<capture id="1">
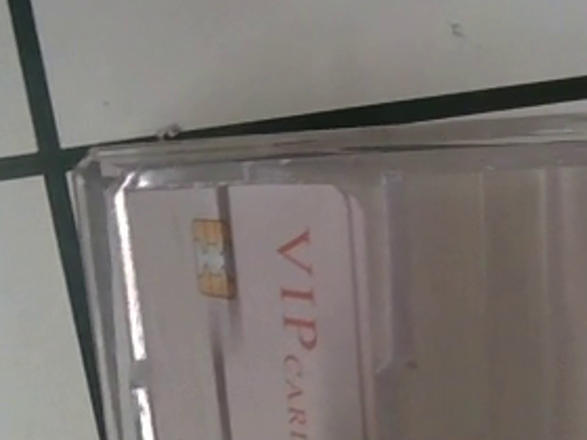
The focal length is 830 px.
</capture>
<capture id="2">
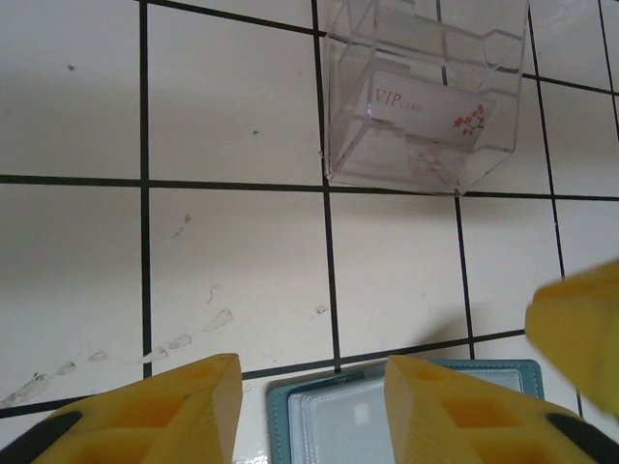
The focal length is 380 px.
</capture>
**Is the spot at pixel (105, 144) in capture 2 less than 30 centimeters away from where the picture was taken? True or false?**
True.

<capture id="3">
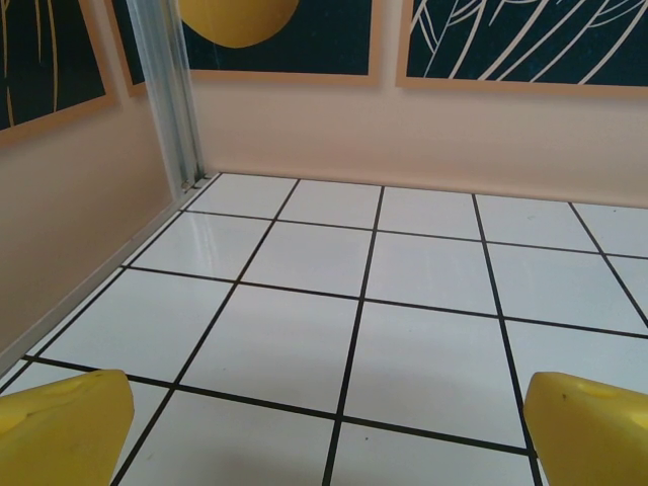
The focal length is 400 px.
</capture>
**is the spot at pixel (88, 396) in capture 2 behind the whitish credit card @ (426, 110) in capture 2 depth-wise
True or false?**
False.

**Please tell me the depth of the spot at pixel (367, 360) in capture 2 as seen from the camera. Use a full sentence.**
The spot at pixel (367, 360) in capture 2 appears at a camera distance of 22.4 centimeters.

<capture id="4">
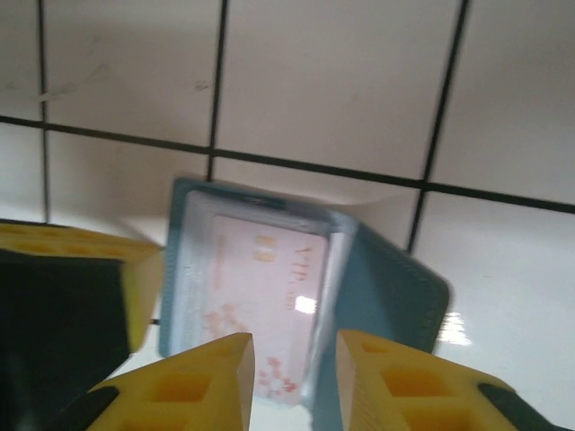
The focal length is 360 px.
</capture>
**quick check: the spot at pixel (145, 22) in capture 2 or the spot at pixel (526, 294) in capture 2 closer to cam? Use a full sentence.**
Between the spot at pixel (526, 294) in capture 2 and the spot at pixel (145, 22) in capture 2, the nearer to the camera turns out to be the spot at pixel (145, 22) in capture 2.

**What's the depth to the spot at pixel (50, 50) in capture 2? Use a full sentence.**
The picture puts the spot at pixel (50, 50) in capture 2 at a depth of 18.1 centimeters.

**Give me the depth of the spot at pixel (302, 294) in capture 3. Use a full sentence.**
In camera coordinates, the spot at pixel (302, 294) in capture 3 has a depth of 30.9 centimeters.

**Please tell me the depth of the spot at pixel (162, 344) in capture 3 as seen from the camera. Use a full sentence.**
By my estimate, the spot at pixel (162, 344) in capture 3 is 26.8 centimeters from the camera.

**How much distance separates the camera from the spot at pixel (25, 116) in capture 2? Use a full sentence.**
The range from the camera to the spot at pixel (25, 116) in capture 2 is 17.4 centimeters.

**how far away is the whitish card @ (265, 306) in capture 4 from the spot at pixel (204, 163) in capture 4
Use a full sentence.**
Going straight from the spot at pixel (204, 163) in capture 4 to the whitish card @ (265, 306) in capture 4 covers 7.7 centimeters.

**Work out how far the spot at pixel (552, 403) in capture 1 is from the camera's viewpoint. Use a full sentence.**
The spot at pixel (552, 403) in capture 1 is at a depth of 14.2 centimeters.

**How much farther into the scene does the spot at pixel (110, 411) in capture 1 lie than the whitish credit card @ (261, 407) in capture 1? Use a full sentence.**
From the viewpoint, the spot at pixel (110, 411) in capture 1 is farther than the whitish credit card @ (261, 407) in capture 1 by approximately 3.7 centimeters.

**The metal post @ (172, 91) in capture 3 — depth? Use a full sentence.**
The metal post @ (172, 91) in capture 3 has a depth from the camera of 46.9 centimeters.

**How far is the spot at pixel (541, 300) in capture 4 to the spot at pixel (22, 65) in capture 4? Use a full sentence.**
The straight-line distance between the spot at pixel (541, 300) in capture 4 and the spot at pixel (22, 65) in capture 4 is 27.9 centimeters.

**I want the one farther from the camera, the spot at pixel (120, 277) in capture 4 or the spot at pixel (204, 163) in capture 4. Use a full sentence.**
Of the spot at pixel (120, 277) in capture 4 and the spot at pixel (204, 163) in capture 4, the camera is farther from the spot at pixel (204, 163) in capture 4.

